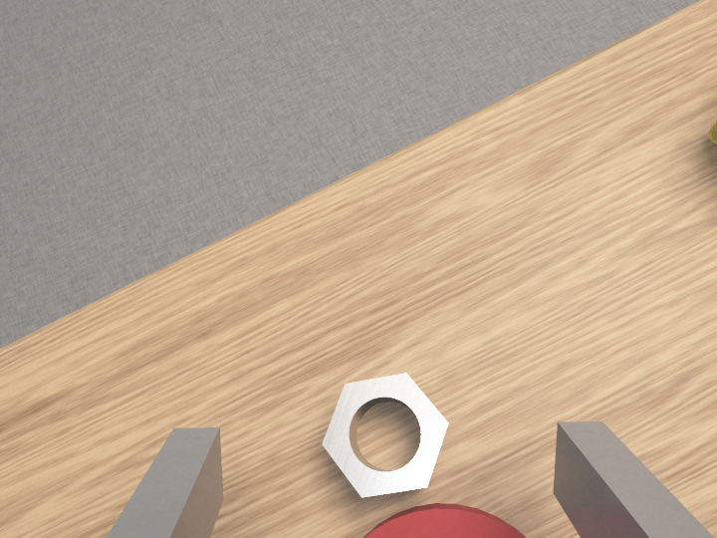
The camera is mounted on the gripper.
Q1. What is the range offset of pixel column 546, row 53 behind the nut at column 350, row 420 (mm)?
A1. approximately 917mm

Q2. Next: pixel column 320, row 376 or pixel column 467, row 82, which is closer to the camera?
A2. pixel column 320, row 376

Q3. Let me know the depth of pixel column 337, row 468. (in mm)
A3. approximately 188mm

Q4. Is the camera more than 300mm away from pixel column 651, row 350? True or false?
A4. false

Q5. What's the as-the-crow-flies distance from the nut at column 350, row 420 to pixel column 320, row 376 (mm)?
A5. approximately 26mm

